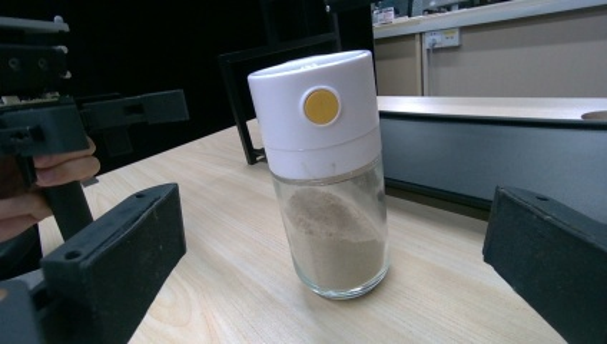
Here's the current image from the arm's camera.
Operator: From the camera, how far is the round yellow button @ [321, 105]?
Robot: ~15 centimeters
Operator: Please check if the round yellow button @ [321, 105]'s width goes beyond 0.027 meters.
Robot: no
